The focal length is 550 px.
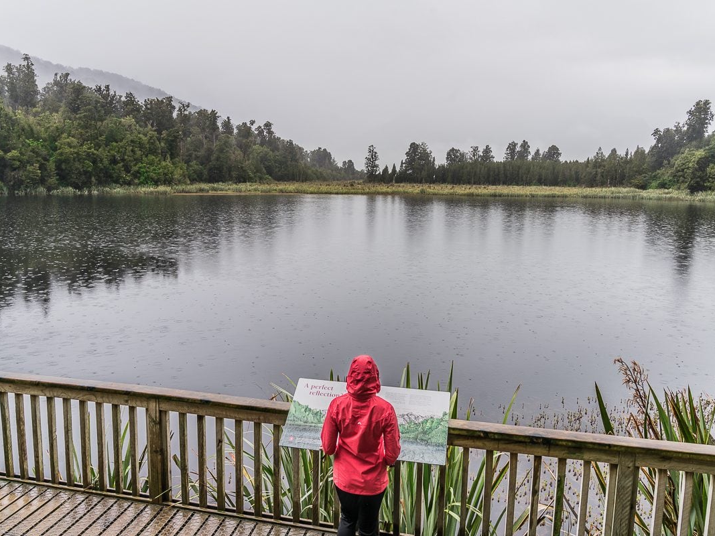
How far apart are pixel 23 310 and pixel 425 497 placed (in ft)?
39.5

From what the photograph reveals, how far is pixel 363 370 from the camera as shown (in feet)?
8.10

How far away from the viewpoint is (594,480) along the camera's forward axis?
19.0ft

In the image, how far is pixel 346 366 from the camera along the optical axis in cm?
939

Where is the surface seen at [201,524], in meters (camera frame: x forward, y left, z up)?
(3.12, 0.89, -1.45)

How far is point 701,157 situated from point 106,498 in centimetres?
8176

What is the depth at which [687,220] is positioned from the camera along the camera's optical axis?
36064 millimetres

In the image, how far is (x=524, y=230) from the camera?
30520mm

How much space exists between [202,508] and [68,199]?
5283 centimetres

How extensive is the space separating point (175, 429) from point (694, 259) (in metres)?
20.4

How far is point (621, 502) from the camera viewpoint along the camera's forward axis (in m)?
2.62

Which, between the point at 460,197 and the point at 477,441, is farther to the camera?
the point at 460,197

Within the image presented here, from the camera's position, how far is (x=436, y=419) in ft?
8.40

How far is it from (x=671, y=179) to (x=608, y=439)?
9064 cm

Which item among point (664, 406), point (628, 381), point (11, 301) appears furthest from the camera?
point (11, 301)

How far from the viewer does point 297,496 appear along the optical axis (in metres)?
3.10

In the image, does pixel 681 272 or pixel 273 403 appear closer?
pixel 273 403

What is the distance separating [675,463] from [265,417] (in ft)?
6.37

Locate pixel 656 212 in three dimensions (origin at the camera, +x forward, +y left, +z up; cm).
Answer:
(4525, -2416, 453)

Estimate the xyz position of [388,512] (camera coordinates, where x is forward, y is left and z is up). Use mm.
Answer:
(3331, -188, -1473)

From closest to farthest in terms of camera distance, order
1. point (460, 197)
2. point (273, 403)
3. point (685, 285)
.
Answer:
point (273, 403) → point (685, 285) → point (460, 197)

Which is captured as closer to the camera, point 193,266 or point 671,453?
point 671,453

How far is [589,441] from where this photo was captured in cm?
253
